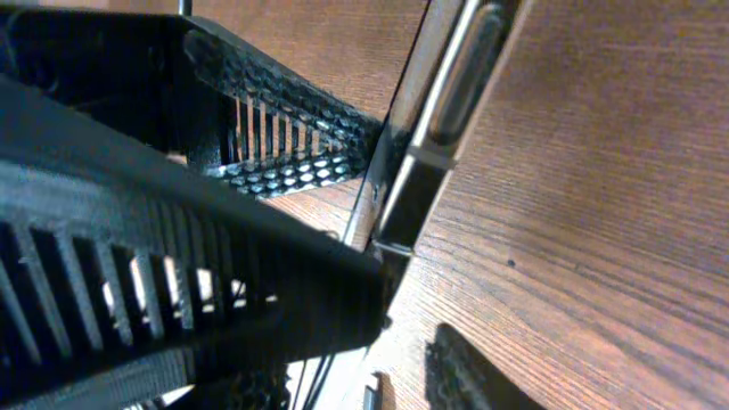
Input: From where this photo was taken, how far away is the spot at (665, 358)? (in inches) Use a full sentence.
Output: In camera coordinates, the spot at (665, 358) has a depth of 4.7 inches.
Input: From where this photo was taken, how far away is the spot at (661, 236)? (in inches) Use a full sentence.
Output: In camera coordinates, the spot at (661, 236) has a depth of 4.8 inches.
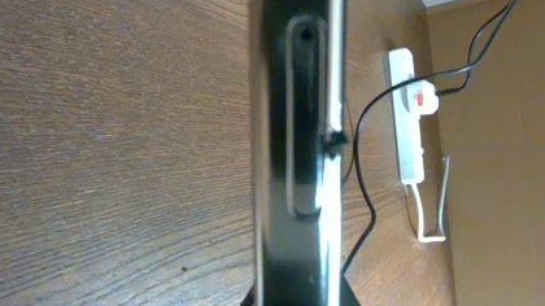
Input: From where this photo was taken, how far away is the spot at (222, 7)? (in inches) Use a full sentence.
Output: In camera coordinates, the spot at (222, 7) has a depth of 11.1 inches.
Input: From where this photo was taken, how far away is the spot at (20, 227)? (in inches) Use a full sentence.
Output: In camera coordinates, the spot at (20, 227) has a depth of 6.4 inches.
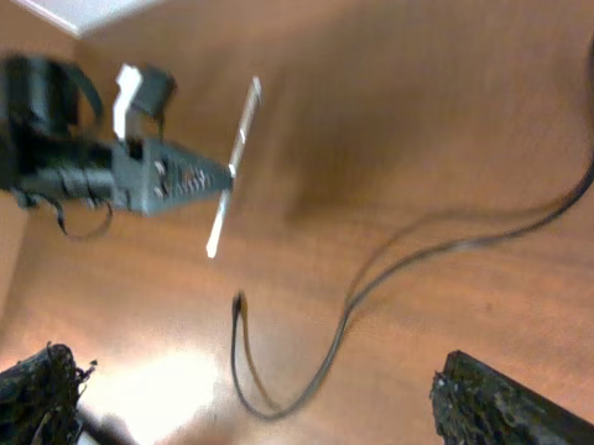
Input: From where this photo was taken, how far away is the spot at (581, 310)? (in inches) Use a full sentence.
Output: In camera coordinates, the spot at (581, 310) has a depth of 11.7 inches.
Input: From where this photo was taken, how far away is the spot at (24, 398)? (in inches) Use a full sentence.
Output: In camera coordinates, the spot at (24, 398) has a depth of 2.8 inches.
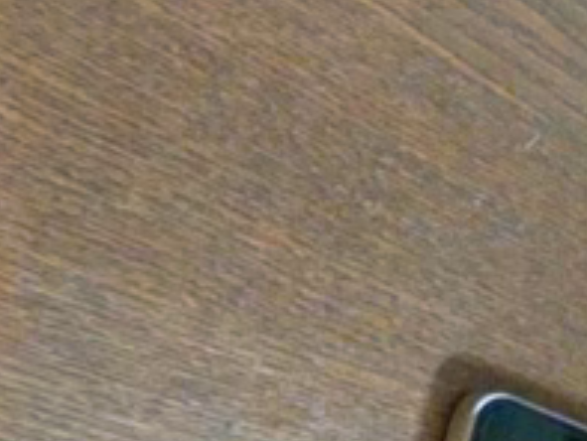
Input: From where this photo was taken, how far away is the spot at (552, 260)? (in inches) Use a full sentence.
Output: In camera coordinates, the spot at (552, 260) has a depth of 9.4 inches.
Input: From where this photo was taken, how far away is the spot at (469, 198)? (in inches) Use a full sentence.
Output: In camera coordinates, the spot at (469, 198) has a depth of 8.8 inches.
